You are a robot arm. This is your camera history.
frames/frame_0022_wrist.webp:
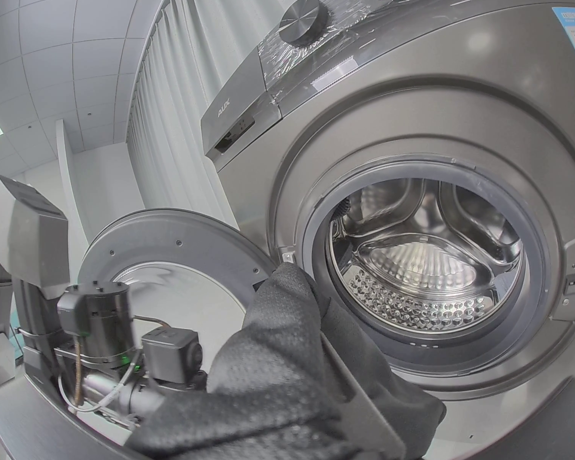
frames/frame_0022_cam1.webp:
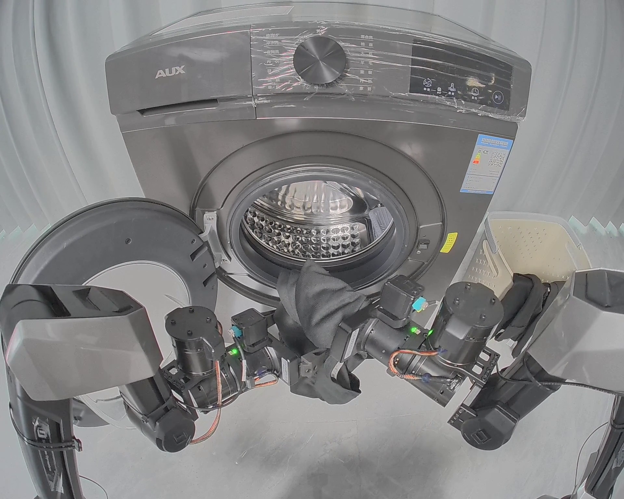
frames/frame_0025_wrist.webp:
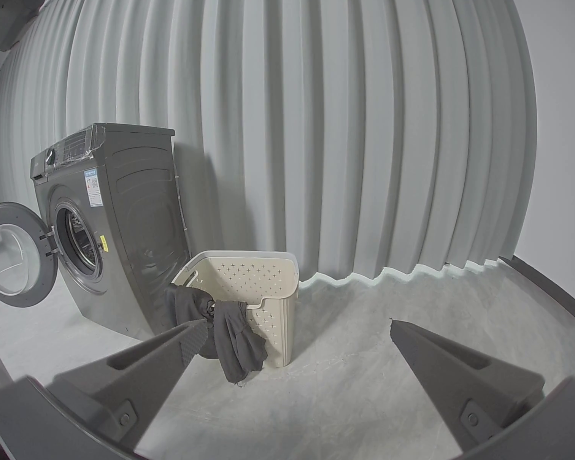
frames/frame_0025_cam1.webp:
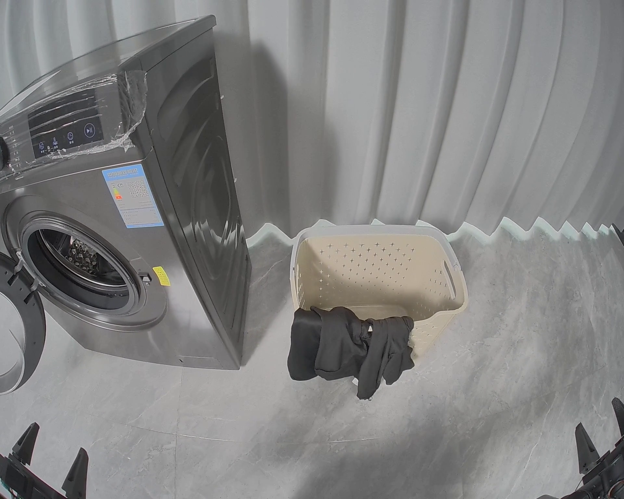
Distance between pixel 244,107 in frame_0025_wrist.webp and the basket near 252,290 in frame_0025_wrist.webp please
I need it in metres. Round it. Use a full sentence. The segment joining pixel 244,107 in frame_0025_wrist.webp and the basket near 252,290 in frame_0025_wrist.webp has a length of 0.86 metres.
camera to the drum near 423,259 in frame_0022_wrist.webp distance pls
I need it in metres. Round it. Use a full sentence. Along the camera's viewing axis, the drum near 423,259 in frame_0022_wrist.webp is 0.46 metres out.
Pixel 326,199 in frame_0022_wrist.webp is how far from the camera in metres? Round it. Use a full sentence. The camera is separated from pixel 326,199 in frame_0022_wrist.webp by 0.24 metres.
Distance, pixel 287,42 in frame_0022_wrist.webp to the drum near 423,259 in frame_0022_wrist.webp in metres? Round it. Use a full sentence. The estimated distance from the drum near 423,259 in frame_0022_wrist.webp to pixel 287,42 in frame_0022_wrist.webp is 0.55 metres.
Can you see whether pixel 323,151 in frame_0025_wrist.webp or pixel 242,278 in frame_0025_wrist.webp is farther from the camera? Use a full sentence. Of pixel 323,151 in frame_0025_wrist.webp and pixel 242,278 in frame_0025_wrist.webp, the more remote from the camera is pixel 323,151 in frame_0025_wrist.webp.
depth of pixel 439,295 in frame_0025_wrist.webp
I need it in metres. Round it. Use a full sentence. The z-distance from the camera to pixel 439,295 in frame_0025_wrist.webp is 0.90 metres.
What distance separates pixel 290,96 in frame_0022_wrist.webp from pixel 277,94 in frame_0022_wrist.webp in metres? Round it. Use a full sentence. Between pixel 290,96 in frame_0022_wrist.webp and pixel 277,94 in frame_0022_wrist.webp, the distance is 0.02 metres.
